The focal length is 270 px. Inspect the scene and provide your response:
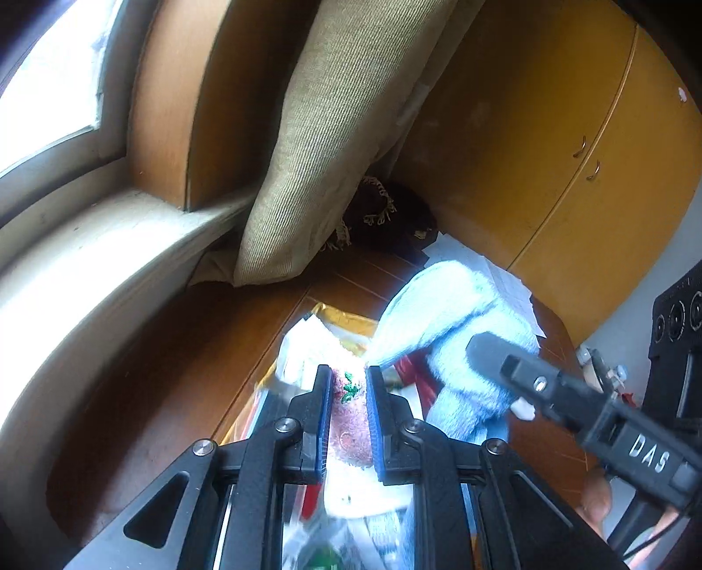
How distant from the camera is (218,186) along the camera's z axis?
19.7cm

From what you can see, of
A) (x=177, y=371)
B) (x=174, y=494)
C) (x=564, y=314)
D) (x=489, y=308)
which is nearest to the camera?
(x=174, y=494)

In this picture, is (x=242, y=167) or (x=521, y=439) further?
(x=521, y=439)

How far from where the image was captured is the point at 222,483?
0.06 meters

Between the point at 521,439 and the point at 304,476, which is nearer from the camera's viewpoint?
the point at 304,476

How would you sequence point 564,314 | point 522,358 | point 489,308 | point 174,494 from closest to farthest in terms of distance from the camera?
point 174,494 → point 522,358 → point 489,308 → point 564,314

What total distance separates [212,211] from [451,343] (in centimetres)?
20.1

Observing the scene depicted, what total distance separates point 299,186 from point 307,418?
0.17 meters

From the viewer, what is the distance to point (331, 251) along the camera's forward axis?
38.3 cm

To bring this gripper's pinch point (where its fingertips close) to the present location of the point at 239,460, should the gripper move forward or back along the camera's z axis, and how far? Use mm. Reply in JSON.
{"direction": "back", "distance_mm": 63}

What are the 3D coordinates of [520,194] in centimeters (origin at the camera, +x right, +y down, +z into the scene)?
(40.5, -25.4, 49.9)

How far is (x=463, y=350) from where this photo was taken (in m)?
0.12

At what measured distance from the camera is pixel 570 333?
64.2 centimetres

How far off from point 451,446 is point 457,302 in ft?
0.25

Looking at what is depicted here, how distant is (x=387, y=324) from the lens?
0.15 meters

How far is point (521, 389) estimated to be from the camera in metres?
0.09

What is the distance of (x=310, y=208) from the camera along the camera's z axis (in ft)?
0.71

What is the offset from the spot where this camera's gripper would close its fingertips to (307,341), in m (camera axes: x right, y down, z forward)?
(-0.028, -0.007, 0.059)

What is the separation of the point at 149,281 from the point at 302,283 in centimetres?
18.8

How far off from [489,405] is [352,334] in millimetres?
166

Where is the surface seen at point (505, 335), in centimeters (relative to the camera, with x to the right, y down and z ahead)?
(7.4, 1.5, 11.0)

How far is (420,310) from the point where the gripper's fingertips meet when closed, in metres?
0.05

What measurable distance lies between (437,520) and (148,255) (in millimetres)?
198

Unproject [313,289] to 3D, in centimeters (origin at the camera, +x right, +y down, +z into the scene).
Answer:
(-3.9, -1.6, 31.5)

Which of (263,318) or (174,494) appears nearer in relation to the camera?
(174,494)

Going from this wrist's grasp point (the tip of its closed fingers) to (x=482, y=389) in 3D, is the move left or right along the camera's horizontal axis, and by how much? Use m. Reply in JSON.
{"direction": "right", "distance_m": 0.062}

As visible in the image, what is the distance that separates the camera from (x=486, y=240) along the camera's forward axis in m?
0.60
